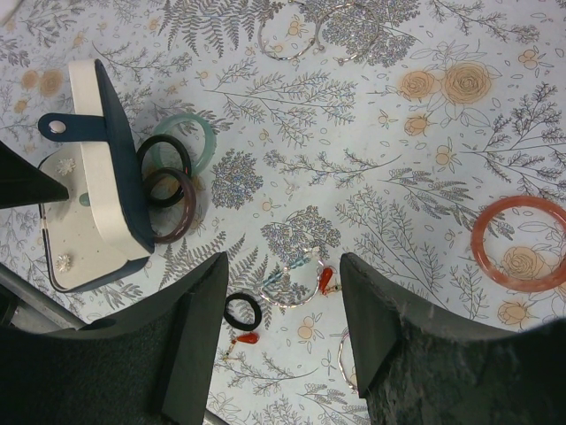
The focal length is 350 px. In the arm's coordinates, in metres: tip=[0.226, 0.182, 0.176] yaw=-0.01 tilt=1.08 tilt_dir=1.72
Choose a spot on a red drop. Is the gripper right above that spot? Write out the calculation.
Red drop: pixel (327, 274)
Going straight down, the gripper lands at: (342, 271)
Error right in the image: about -0.013 m
Error up in the image: about -0.002 m
Image right, in the arm's axes = (cos(yaw), sin(yaw)) = (cos(-0.01), sin(-0.01)) = (1.000, -0.010)
Image up, in the arm's axes = (-sin(yaw), cos(yaw)) = (0.010, 1.000)
Move = error right * image right + error up * image up = -0.013 * (1.000, -0.010) + (-0.002) * (0.010, 1.000) = (-0.013, -0.002) m
New position = tip + move = (0.226, 0.182) + (-0.013, -0.002) = (0.213, 0.180) m
Distance to move = sqrt((-0.013)^2 + (-0.002)^2) = 0.013 m
Lined up (within 0.02 m)? 0.013 < 0.02, so yes
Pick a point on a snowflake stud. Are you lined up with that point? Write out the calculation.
Snowflake stud: pixel (65, 166)
Going straight down, the gripper lands at: (342, 271)
Error right in the image: about -0.290 m
Error up in the image: about 0.115 m
Image right, in the arm's axes = (cos(yaw), sin(yaw)) = (cos(-0.01), sin(-0.01)) = (1.000, -0.010)
Image up, in the arm's axes = (-sin(yaw), cos(yaw)) = (0.010, 1.000)
Move = error right * image right + error up * image up = -0.290 * (1.000, -0.010) + 0.115 * (0.010, 1.000) = (-0.289, 0.118) m
New position = tip + move = (0.226, 0.182) + (-0.289, 0.118) = (-0.063, 0.300) m
Distance to move = sqrt((-0.289)^2 + 0.118^2) = 0.312 m
Lined up (within 0.02 m)? 0.312 >= 0.02, so no
